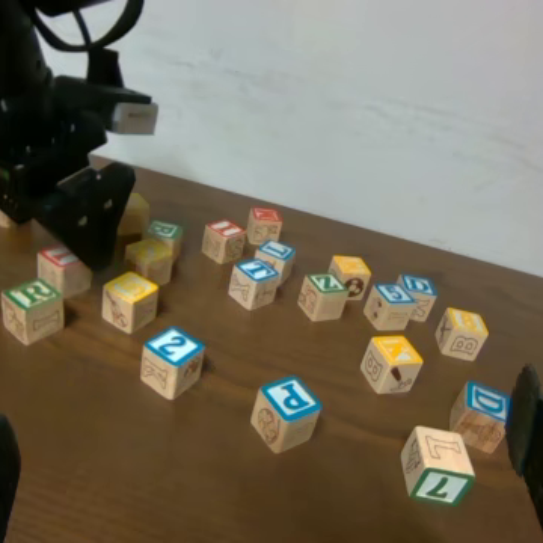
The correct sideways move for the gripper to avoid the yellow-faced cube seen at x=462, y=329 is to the left.
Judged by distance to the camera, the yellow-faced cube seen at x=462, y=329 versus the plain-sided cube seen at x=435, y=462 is farther.
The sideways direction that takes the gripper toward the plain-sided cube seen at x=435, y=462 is right.
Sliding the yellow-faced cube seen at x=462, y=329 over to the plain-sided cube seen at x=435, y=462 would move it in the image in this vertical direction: down.
